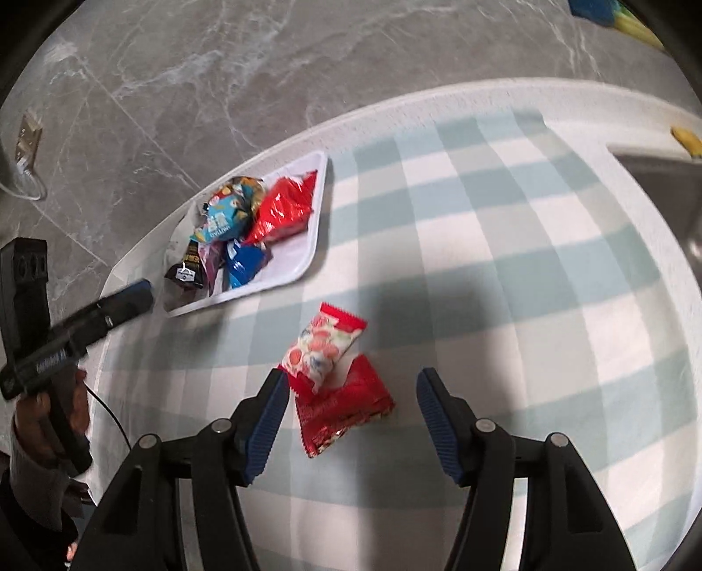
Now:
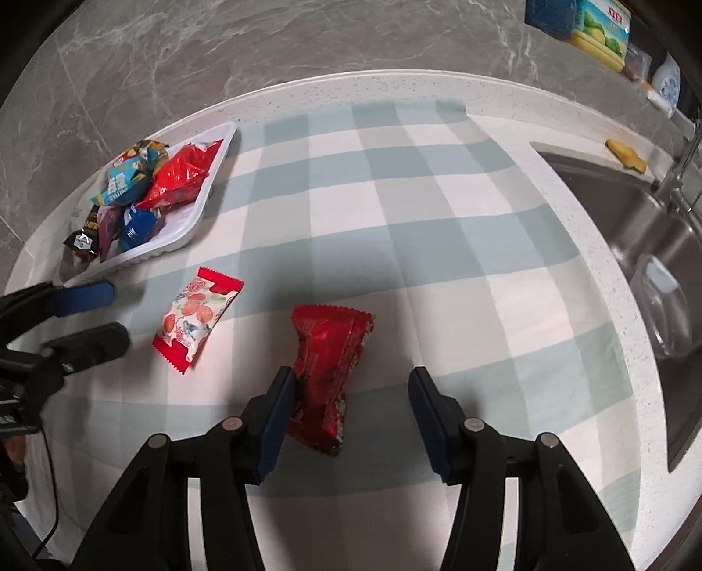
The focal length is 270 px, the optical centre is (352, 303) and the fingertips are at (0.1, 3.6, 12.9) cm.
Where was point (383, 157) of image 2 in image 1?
[478, 182]
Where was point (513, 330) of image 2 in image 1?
[602, 360]
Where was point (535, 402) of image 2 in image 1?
[614, 427]
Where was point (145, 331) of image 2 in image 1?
[265, 362]
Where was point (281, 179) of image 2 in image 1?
[385, 211]
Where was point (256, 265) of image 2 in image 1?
[375, 302]
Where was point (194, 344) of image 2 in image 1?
[320, 378]
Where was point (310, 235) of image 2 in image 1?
[424, 271]
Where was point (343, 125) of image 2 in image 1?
[432, 148]
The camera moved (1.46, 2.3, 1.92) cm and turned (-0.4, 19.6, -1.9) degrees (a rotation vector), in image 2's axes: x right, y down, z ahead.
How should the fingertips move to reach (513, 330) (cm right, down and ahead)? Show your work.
Match in image 1: (602, 360)
Lens distortion: too large to triangulate
Estimated depth ~ 13.8 cm
Right of the camera ~ 9.4 cm
Down from the camera ~ 1.6 cm
From the fingertips = (right, down, depth) - fingertips = (9.4, 1.6, 13.8) - (0.1, 3.6, 12.9) = (9.3, -2.0, 0.9) cm
Would the fingertips close on that exact spot? no
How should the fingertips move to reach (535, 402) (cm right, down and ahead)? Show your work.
Match in image 1: (614, 427)
Lens distortion: too large to triangulate
Estimated depth ~ 11.8 cm
Right of the camera ~ 10.2 cm
Down from the camera ~ 5.5 cm
From the fingertips = (right, down, depth) - fingertips = (10.2, 5.5, 11.8) - (0.1, 3.6, 12.9) = (10.1, 1.9, -1.1) cm
Would the fingertips close on that exact spot? no
